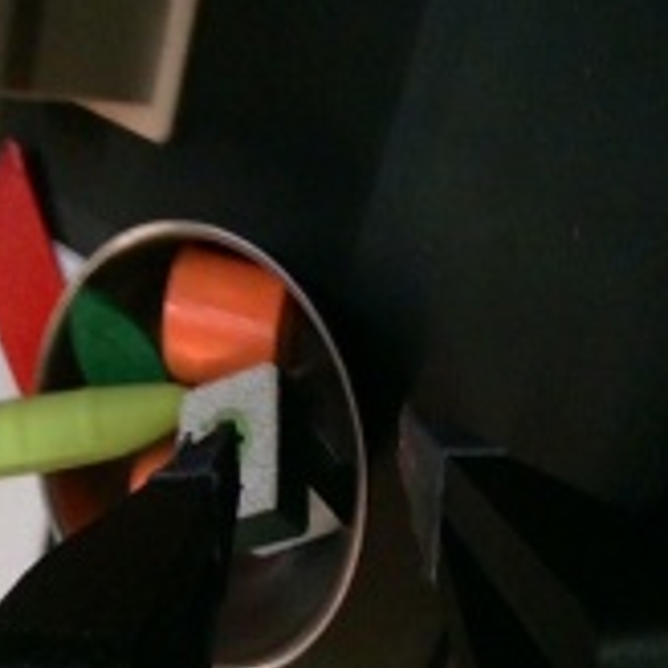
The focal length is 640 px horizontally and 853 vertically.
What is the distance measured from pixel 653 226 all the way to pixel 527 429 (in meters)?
0.061

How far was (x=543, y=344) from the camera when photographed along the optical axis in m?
0.215

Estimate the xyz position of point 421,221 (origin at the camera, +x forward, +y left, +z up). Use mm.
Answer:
(222, -29, 28)

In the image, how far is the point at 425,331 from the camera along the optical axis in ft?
0.735

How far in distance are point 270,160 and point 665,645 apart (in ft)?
0.613

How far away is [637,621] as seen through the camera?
0.074 m

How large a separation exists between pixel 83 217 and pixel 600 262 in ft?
0.632

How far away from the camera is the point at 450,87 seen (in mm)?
217

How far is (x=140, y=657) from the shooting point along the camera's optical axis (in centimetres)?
7.2

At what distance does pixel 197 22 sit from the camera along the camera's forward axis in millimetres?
234

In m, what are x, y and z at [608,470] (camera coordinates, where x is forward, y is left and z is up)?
(0.213, -0.089, -0.033)

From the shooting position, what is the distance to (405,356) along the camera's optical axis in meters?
0.227

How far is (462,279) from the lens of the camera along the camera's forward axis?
0.220m

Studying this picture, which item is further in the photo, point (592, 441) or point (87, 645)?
point (592, 441)

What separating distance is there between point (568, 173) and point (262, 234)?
0.105 m

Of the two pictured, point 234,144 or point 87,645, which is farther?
point 234,144

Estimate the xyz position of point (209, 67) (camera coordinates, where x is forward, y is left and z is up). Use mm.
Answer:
(236, 46, 74)

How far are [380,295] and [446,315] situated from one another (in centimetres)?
2.3

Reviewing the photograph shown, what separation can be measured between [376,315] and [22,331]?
0.151 meters

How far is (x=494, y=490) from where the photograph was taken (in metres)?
0.103

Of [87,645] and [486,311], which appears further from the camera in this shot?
[486,311]
